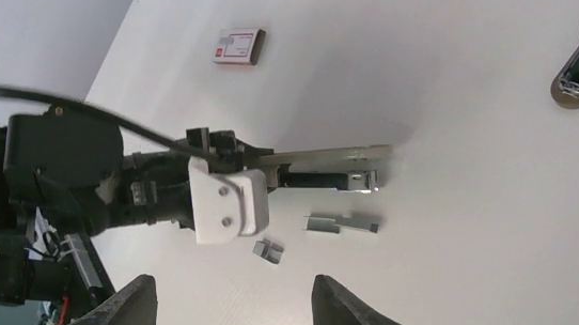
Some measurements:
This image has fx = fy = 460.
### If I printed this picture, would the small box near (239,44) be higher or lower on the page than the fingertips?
Higher.

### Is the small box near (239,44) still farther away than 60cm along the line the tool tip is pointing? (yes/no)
No.

